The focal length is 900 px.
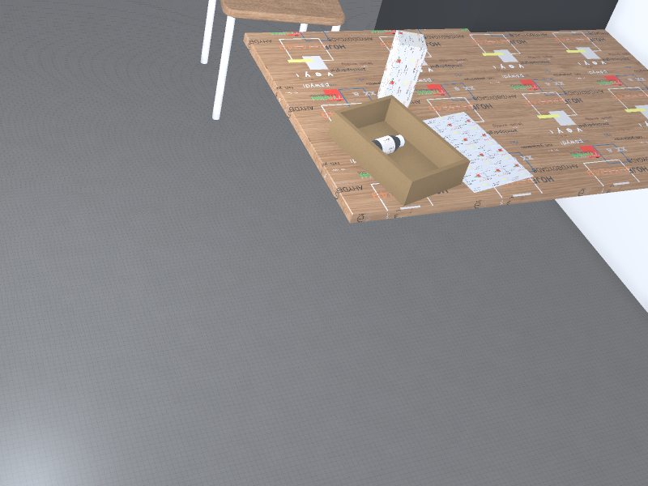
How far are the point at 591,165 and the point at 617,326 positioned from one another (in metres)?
0.766

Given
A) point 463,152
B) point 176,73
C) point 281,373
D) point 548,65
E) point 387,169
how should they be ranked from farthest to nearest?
1. point 176,73
2. point 548,65
3. point 281,373
4. point 463,152
5. point 387,169

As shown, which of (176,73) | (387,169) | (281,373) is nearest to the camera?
(387,169)

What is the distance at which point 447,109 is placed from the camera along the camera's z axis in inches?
98.66

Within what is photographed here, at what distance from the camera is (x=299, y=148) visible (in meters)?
3.345

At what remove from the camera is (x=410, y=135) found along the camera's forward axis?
233.4 centimetres

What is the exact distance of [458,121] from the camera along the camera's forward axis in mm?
2474

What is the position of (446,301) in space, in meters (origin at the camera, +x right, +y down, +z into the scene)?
(0.396, 0.189, 2.903)

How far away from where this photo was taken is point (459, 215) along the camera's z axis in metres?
3.252

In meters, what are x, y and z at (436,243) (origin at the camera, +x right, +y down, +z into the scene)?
(0.390, 0.001, 3.108)

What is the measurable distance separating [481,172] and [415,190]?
10.67 inches

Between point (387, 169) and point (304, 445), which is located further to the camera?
point (304, 445)

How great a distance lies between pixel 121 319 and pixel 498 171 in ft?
3.706

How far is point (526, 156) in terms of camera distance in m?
2.415

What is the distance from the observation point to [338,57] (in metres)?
2.588

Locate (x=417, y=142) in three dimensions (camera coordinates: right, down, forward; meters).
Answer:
(0.241, -0.260, 2.320)

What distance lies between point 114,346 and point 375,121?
37.22 inches

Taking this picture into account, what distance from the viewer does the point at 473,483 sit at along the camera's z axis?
7.890 ft

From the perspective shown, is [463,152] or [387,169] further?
[463,152]

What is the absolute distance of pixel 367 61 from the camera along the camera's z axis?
260.6 cm

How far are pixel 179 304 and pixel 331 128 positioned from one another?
752 mm

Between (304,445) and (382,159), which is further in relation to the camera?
(304,445)

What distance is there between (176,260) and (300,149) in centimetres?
78.1
